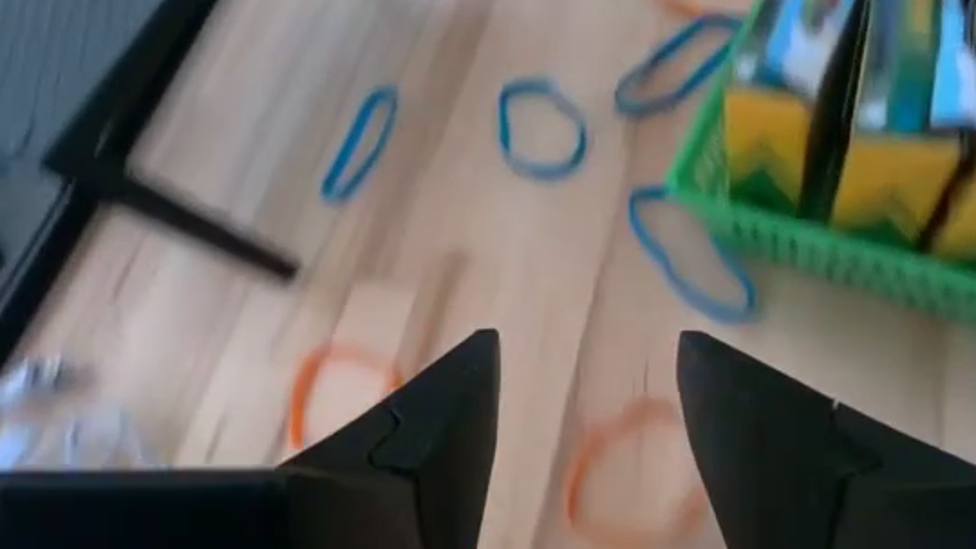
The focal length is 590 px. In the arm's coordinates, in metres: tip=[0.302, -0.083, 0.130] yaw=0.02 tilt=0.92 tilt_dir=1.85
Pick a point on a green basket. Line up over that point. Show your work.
Green basket: at (966, 297)
Going straight down, the gripper lands at: (684, 483)
Error right in the image ≈ 0.102 m
Error up in the image ≈ 0.047 m
Image right, in the arm's axes = (cos(yaw), sin(yaw)) = (cos(0.02), sin(0.02)) = (1.000, 0.020)
Image up, in the arm's axes = (-sin(yaw), cos(yaw)) = (-0.020, 1.000)
Move = error right × image right + error up × image up = 0.102 × (1.000, 0.020) + 0.047 × (-0.020, 1.000) = (0.101, 0.049) m
Target = tip + move = (0.302, -0.083) + (0.101, 0.049) = (0.403, -0.034) m
Distance to move = √(0.101² + 0.049²) = 0.112 m
Lined up already (within 0.02 m)? 0.112 ≥ 0.02, so no
